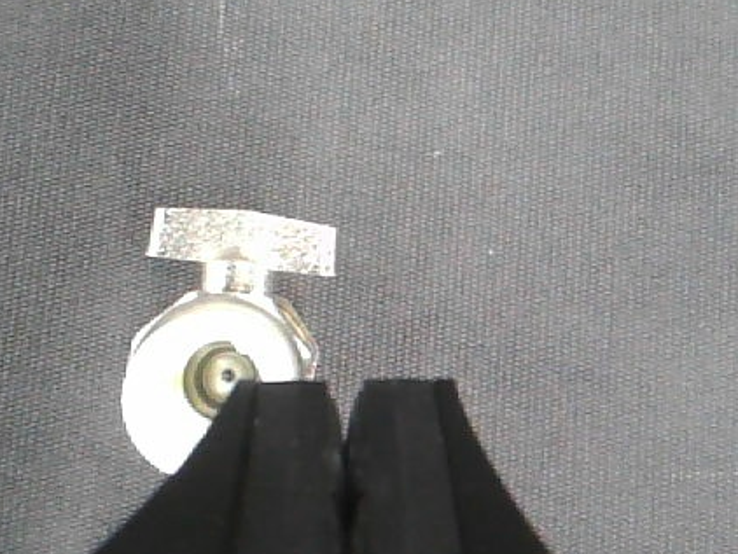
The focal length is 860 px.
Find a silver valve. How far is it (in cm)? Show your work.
Position in the image: (231, 331)
Opposite edges: (142, 330), (316, 361)
Apparent span = √((316 - 142)² + (361 - 330)²) = 177 px
Physical span ≈ 3.9 cm
Distance from the camera = focal length × physical span / apparent span = 860 × 3.9 / 177 = 18.9 cm
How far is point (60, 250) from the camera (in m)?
0.27
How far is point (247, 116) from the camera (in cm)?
27.7
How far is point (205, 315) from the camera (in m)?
0.19
